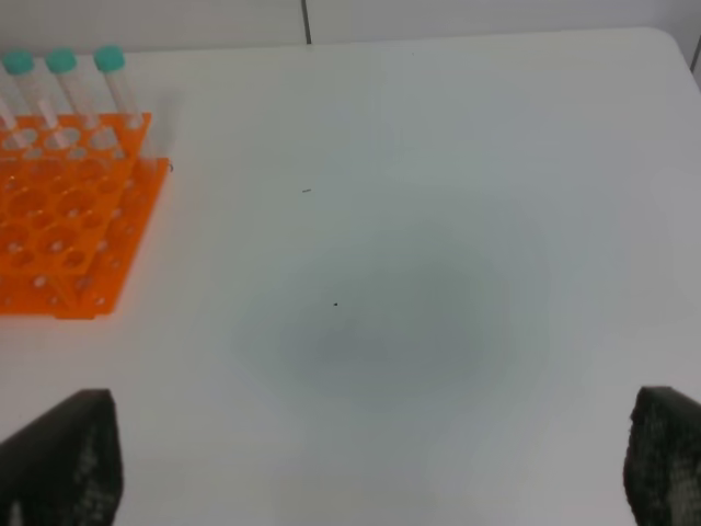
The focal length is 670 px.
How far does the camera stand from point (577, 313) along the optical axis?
15.29 inches

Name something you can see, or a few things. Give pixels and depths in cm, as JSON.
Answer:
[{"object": "table", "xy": [438, 164], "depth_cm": 47.4}]

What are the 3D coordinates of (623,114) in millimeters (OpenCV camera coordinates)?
(206, -114, 513)

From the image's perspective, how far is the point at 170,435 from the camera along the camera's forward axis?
1.109ft

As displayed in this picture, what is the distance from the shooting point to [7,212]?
389 millimetres

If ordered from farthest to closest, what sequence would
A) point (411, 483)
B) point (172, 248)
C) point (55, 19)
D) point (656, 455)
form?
1. point (55, 19)
2. point (172, 248)
3. point (411, 483)
4. point (656, 455)

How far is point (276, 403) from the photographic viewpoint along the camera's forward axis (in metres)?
0.35

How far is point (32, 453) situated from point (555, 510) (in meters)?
0.28

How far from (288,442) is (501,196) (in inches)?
8.78

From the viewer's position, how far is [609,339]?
37.7 centimetres

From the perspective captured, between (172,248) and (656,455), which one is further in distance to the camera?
(172,248)

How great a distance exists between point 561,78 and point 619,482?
34.2 cm

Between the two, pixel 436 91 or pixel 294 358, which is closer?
pixel 294 358

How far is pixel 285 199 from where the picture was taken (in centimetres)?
45.1

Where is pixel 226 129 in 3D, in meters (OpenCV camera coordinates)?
(-0.095, -0.101, 0.501)

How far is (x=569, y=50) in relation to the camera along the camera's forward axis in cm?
57.1

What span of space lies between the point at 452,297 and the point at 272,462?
0.14 m

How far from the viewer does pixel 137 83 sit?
1.788 ft
